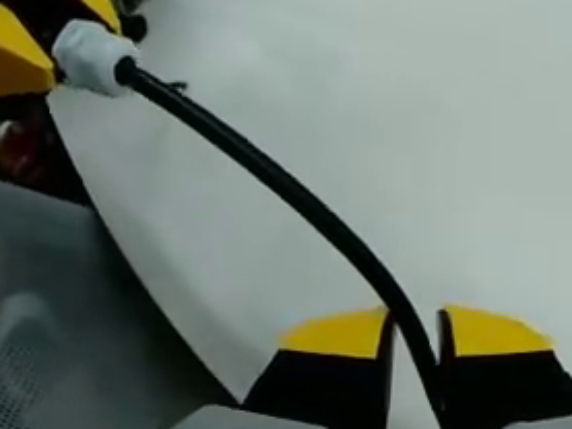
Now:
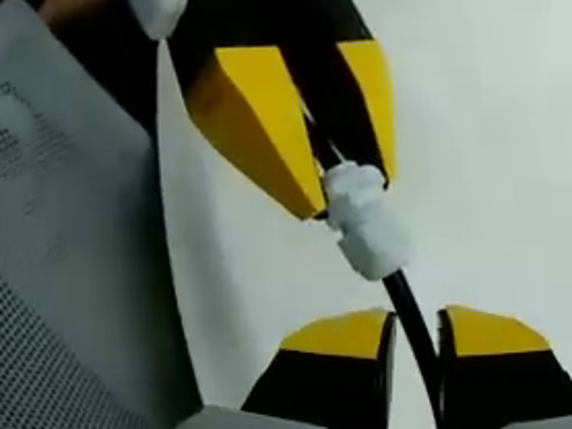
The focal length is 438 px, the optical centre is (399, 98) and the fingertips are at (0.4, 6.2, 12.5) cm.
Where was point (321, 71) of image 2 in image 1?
out of view
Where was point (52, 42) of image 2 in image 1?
out of view
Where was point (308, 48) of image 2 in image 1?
out of view
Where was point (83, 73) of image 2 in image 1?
[14, 188]
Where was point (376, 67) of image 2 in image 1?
out of view
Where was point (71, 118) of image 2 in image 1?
[20, 226]
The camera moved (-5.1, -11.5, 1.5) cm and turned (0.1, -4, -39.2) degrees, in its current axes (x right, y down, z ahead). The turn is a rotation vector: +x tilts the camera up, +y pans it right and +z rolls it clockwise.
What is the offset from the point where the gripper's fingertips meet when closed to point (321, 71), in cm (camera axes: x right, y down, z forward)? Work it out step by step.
Same point in image 1: out of view, so can't triangulate
Depth ≈ 13.6 cm
Right of the camera = (x − centre x) × depth ÷ focal length = (321 − 399) × 13.6 ÷ 438 = -2.4 cm
Down from the camera = (y − centre y) × depth ÷ focal length = (71 − 98) × 13.6 ÷ 438 = -0.8 cm
Offset = (right, down, depth) − fingertips = (-2.4, -0.8, 13.6) − (0.4, 6.2, 12.5) = (-2.8, -7.0, 1.1) cm
Between the fingers? no
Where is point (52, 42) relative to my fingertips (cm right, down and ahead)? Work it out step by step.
Same point in image 1: out of view, so can't triangulate
Depth ≈ 21.5 cm
Right of the camera ≈ -22.4 cm
Down from the camera ≈ -3.6 cm
Offset = (right, down, depth) − fingertips = (-22.4, -3.6, 21.5) − (0.4, 6.2, 12.5) = (-22.8, -9.8, 9.0) cm
Between the fingers? no
